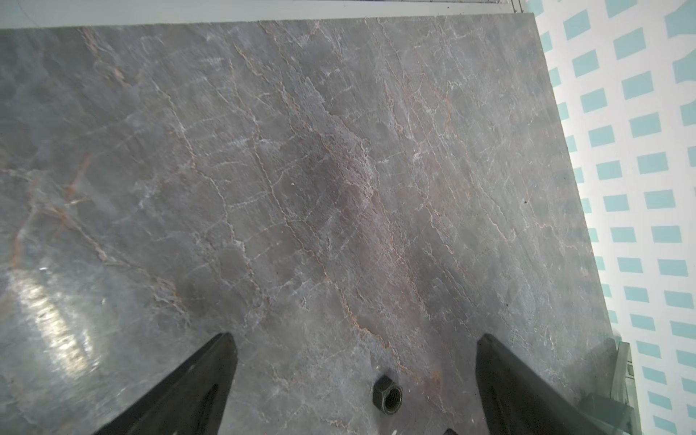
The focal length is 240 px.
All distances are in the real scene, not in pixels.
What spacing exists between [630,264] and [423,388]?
536 mm

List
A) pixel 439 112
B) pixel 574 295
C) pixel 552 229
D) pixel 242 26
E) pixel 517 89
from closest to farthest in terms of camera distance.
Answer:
pixel 242 26 < pixel 439 112 < pixel 517 89 < pixel 552 229 < pixel 574 295

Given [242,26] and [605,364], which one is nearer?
[242,26]

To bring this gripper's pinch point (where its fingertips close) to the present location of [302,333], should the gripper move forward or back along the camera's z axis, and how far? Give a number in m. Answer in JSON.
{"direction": "forward", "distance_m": 0.068}

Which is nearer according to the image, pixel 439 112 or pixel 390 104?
pixel 390 104

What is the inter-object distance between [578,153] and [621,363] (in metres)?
0.37

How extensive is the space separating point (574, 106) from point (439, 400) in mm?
520

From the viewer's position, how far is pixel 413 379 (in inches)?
8.24

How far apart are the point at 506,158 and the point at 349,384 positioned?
1.020 feet

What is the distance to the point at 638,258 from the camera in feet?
1.49

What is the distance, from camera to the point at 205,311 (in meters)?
0.14

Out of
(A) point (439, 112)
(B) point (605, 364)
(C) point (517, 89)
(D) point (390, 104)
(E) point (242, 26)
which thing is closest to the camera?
(E) point (242, 26)

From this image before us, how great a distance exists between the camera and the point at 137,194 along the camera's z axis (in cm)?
12.4

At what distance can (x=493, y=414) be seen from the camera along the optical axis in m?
0.08

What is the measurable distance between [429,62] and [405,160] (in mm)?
110

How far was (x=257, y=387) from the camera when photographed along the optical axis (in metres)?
0.15

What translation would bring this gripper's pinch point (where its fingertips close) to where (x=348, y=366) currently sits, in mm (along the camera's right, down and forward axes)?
(-3, 56, 84)

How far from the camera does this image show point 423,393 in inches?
8.43

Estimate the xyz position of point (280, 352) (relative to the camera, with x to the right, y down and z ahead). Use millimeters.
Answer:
(-46, 84, 154)

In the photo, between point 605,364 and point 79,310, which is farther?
point 605,364

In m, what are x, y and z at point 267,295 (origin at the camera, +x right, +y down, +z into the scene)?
(-0.053, 0.050, 0.153)

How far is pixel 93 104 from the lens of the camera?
0.12 metres

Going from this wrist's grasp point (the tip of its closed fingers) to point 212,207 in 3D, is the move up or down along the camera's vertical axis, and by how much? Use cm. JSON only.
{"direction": "up", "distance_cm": 5.3}

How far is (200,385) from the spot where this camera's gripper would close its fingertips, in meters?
0.05

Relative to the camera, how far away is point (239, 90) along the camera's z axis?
15.4 centimetres

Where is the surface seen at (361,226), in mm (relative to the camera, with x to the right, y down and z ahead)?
(8, 12, 194)

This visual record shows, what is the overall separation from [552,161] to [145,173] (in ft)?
1.71
